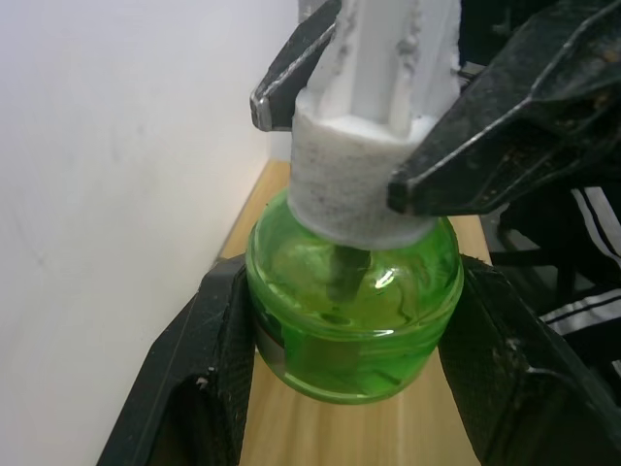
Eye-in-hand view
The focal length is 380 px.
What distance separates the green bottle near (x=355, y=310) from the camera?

6.4 cm

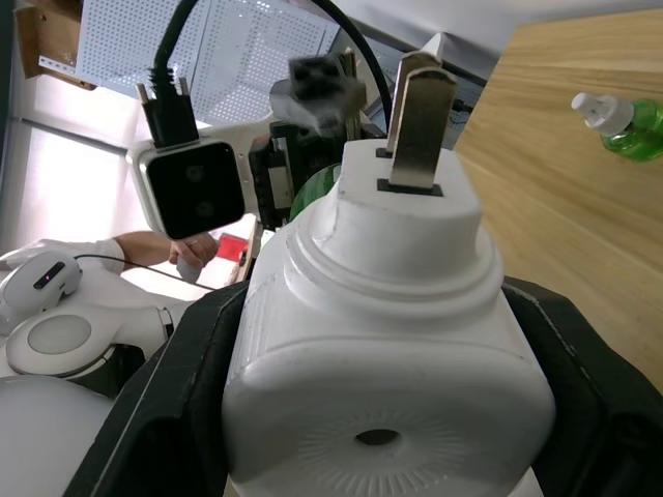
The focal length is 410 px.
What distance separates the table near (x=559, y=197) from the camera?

43.6 cm

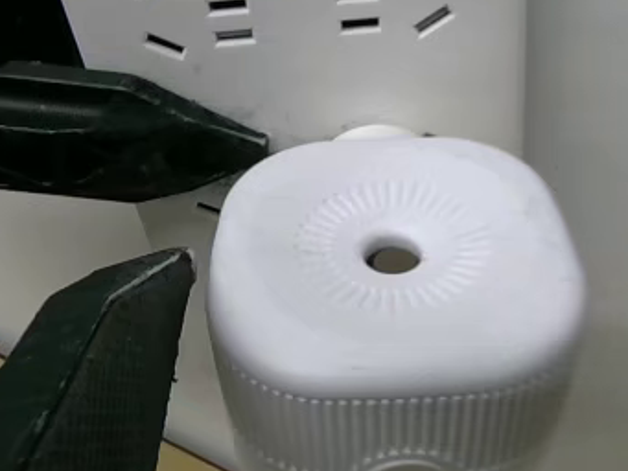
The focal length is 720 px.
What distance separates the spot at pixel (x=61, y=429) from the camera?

6.8 cm

